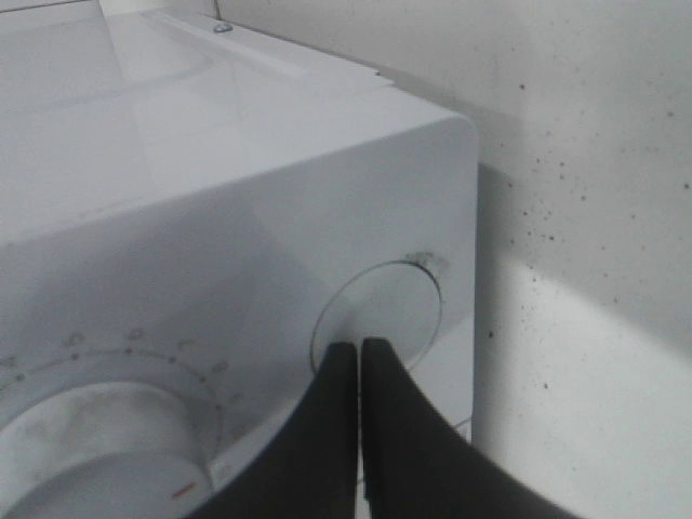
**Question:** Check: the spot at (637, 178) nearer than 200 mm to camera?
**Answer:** yep

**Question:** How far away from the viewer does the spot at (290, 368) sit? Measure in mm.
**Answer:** 110 mm

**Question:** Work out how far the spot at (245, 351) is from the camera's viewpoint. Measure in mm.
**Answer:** 104 mm

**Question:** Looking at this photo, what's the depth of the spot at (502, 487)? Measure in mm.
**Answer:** 67 mm

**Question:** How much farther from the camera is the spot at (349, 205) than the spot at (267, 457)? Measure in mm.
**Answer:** 32 mm

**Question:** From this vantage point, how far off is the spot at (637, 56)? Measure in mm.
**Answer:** 98 mm

